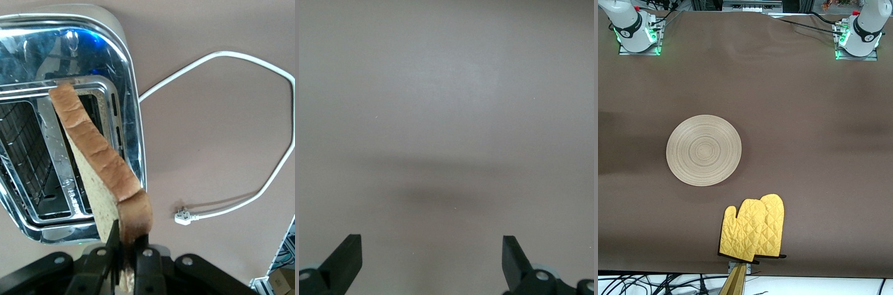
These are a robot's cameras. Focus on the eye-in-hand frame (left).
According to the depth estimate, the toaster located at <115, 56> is 179 millimetres from the camera.
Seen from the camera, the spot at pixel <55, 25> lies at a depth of 163 millimetres.
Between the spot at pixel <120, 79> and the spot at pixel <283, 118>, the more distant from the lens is the spot at pixel <283, 118>.
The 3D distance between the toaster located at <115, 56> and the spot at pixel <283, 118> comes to 388 millimetres.
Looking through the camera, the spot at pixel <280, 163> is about 505 millimetres away.
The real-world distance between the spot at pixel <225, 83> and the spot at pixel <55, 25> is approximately 300 millimetres.
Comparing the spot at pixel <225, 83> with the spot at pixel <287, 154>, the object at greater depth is the spot at pixel <287, 154>.
